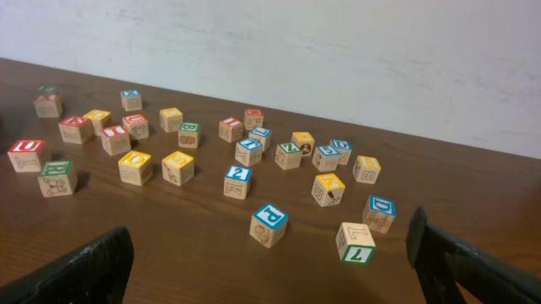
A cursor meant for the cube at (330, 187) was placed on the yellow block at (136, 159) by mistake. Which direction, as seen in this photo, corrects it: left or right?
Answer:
right
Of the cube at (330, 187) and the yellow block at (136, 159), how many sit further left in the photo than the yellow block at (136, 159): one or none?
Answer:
none
